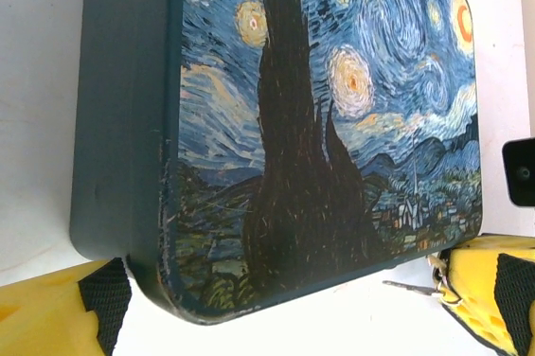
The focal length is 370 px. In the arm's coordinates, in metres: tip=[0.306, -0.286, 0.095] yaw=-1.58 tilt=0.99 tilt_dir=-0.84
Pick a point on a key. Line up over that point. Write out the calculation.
Key: at (409, 286)
Going straight down, the gripper lands at: (301, 276)
Offset right in the picture ≈ 0.190 m
Offset up in the picture ≈ -0.045 m
Picture right, in the arm's axes = (cos(yaw), sin(yaw)) = (cos(-1.58), sin(-1.58)) = (-0.009, -1.000)
Picture up, in the arm's axes = (-sin(yaw), cos(yaw)) = (1.000, -0.009)
Move = offset right × picture right + offset up × picture up = 0.190 × (-0.009, -1.000) + (-0.045) × (1.000, -0.009) = (-0.047, -0.190) m
Goal = tip + move = (0.306, -0.286) + (-0.047, -0.190) = (0.259, -0.476) m
Length of the move = √((-0.047)² + (-0.190)²) = 0.196 m
Lined up already (within 0.02 m)? 0.196 ≥ 0.02, so no
